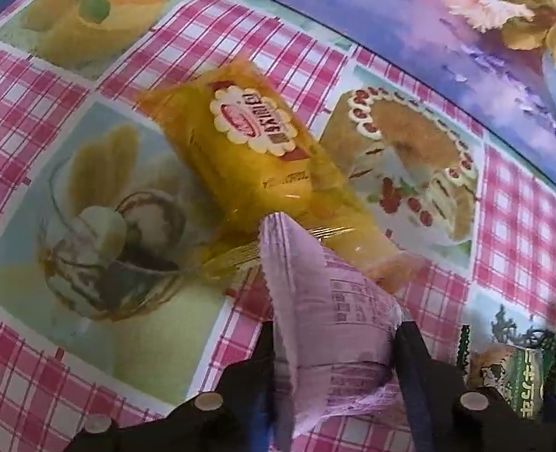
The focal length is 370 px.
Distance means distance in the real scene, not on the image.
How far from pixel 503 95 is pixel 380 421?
0.250m

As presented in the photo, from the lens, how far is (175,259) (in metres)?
0.165

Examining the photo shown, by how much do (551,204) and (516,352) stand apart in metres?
0.175

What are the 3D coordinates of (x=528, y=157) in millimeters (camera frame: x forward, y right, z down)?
(264, 213, -62)

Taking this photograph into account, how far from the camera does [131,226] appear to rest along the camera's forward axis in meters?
0.165

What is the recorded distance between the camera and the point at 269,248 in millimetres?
103

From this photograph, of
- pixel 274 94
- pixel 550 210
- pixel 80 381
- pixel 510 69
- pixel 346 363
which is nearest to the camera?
pixel 346 363

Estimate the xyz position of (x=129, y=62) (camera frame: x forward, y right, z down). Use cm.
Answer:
(19.8, -9.3, -9.8)

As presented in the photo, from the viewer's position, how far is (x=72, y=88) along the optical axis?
0.182 meters

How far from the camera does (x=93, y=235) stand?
0.158 meters

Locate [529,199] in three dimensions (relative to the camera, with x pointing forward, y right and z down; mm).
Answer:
(249, 201, -23)

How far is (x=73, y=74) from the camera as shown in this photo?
185 millimetres

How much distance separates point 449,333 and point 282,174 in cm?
13.0

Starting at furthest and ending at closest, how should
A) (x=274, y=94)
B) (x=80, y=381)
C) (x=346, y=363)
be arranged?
(x=274, y=94) → (x=80, y=381) → (x=346, y=363)

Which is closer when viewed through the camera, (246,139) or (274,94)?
(246,139)

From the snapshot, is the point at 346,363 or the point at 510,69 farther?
the point at 510,69

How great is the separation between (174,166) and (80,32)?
129mm

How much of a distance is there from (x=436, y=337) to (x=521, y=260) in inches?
3.98

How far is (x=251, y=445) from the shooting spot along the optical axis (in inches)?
2.74

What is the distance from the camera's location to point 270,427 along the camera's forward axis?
0.086 meters

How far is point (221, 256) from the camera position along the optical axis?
0.143 m

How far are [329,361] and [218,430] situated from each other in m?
0.038

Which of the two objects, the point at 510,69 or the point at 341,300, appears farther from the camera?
the point at 510,69
